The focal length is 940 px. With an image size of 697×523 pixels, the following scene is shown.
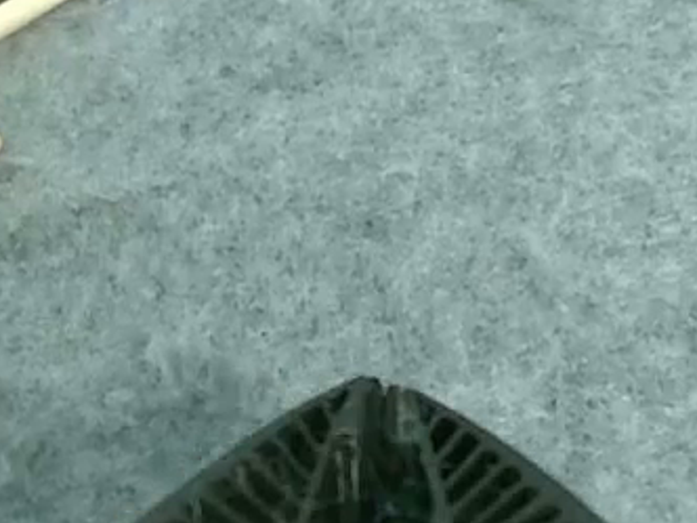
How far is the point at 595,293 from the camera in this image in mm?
166

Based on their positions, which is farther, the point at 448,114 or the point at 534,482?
the point at 448,114

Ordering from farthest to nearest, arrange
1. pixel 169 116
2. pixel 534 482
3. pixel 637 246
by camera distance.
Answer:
pixel 169 116, pixel 637 246, pixel 534 482

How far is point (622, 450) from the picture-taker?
157 millimetres

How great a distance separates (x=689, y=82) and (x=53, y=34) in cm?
13.1

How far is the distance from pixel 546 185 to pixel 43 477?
102mm

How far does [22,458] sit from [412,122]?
92 millimetres

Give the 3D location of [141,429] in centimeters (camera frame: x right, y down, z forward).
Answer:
(-3.5, 2.9, 17.0)

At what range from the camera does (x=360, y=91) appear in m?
0.19

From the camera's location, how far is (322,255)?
0.17 m

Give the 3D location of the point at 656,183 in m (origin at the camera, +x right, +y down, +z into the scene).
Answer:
(0.057, -0.014, 0.171)

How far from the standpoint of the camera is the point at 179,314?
0.18 meters

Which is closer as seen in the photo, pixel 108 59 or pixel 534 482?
pixel 534 482

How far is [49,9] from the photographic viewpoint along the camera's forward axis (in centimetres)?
20.6

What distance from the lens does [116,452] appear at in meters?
0.17

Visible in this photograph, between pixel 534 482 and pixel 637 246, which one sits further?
pixel 637 246

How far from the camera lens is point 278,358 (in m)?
0.17

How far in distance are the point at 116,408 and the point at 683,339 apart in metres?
0.10

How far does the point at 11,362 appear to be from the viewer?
0.18 meters

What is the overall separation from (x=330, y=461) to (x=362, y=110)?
9.2cm

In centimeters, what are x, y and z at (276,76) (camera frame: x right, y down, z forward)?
(-1.5, -3.7, 19.2)

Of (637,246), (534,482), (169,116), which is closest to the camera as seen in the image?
(534,482)

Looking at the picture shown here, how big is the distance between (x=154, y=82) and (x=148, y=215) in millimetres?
30
